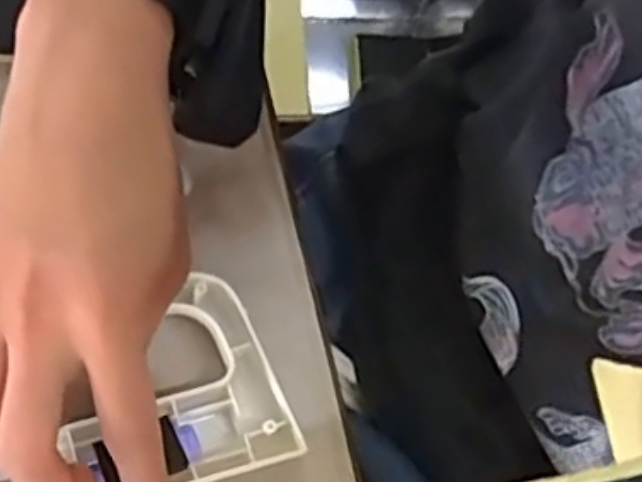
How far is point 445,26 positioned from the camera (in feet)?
4.46

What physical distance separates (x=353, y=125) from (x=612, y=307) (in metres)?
0.20

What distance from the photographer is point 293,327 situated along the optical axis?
423 mm

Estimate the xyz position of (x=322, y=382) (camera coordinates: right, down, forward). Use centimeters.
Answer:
(0.0, 6.2, 41.6)

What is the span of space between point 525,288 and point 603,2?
123 mm

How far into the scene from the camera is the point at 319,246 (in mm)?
553

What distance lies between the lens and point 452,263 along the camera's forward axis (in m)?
0.47

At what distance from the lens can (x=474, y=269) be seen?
1.491 ft

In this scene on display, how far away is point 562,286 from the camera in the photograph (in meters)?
0.42

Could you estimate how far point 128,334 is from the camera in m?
0.28

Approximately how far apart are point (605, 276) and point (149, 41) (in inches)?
7.84

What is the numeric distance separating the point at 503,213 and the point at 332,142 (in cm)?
13.3

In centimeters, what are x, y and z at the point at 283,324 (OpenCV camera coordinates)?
(-1.7, 3.7, 42.3)

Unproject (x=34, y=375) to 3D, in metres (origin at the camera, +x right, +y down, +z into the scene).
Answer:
(-0.088, 0.042, 0.283)

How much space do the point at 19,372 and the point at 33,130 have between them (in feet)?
0.26

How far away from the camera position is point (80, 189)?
0.29 m

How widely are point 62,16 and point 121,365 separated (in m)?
0.12

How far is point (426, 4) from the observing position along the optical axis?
4.366 feet
